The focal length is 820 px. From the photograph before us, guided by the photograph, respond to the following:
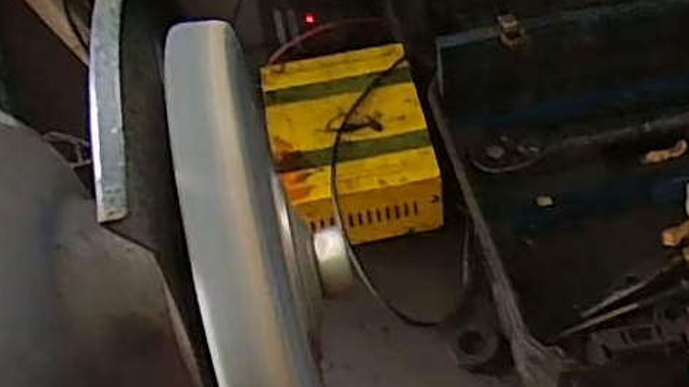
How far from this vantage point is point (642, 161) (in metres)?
0.707

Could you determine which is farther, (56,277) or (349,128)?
(349,128)

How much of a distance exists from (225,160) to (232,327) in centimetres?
3.3

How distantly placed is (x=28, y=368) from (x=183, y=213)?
0.183ft

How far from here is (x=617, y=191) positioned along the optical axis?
70.8 cm

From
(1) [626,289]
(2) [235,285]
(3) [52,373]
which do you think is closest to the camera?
(2) [235,285]

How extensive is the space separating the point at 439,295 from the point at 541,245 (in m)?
0.098

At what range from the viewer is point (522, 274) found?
0.678 meters

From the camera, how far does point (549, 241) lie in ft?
2.270

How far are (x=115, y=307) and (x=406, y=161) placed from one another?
1.632 ft

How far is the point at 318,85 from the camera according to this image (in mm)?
760

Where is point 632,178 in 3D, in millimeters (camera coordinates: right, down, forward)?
(253, -14, 709)

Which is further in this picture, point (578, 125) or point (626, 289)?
point (578, 125)

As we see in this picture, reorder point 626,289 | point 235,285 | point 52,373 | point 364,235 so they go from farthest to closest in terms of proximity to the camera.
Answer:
point 364,235 → point 626,289 → point 52,373 → point 235,285

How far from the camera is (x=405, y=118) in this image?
724mm

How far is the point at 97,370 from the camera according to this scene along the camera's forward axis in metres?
0.202

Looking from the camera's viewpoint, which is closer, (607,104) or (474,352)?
(474,352)

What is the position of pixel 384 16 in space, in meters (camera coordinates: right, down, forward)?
(0.042, -0.184, 0.865)

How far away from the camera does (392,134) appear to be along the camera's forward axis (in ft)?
2.359

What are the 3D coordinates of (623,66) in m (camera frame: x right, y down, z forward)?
(0.251, -0.114, 0.730)

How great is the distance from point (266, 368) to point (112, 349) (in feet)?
0.200

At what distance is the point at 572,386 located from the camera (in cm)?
58.1

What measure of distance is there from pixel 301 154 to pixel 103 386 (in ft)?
1.668
